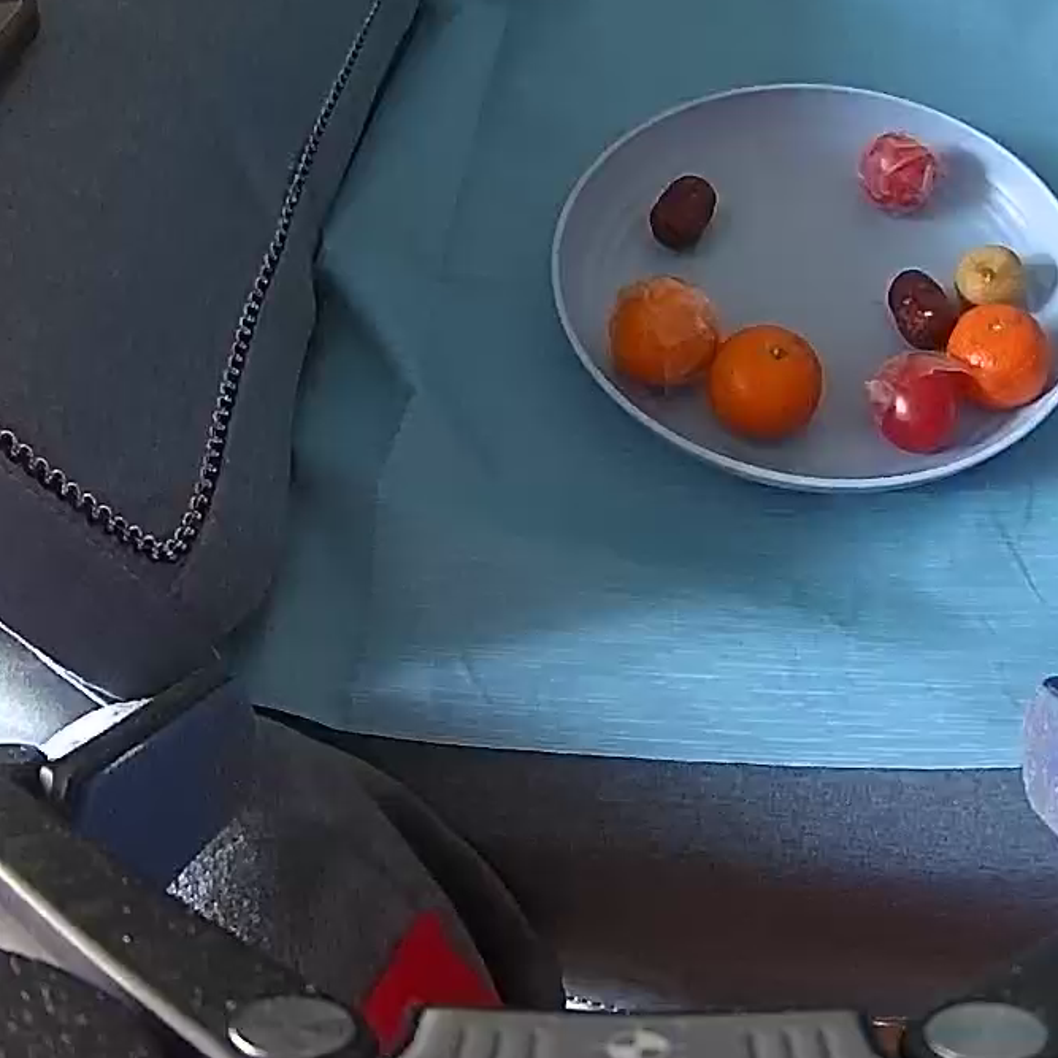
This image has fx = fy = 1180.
### Estimate how far the small yellow fruit at (x=993, y=275) lies from the blue sofa armrest at (x=7, y=517) in the physical scene. [inches]
13.1

### is the small orange at (x=763, y=381) over 1 inch wide
(Y/N)
Y

### Please report the distance between the lens and the small orange at (x=763, y=381). [inches]
15.1

### From this vantage point, how far off is the blue sofa armrest at (x=7, y=517) in inches?
10.4

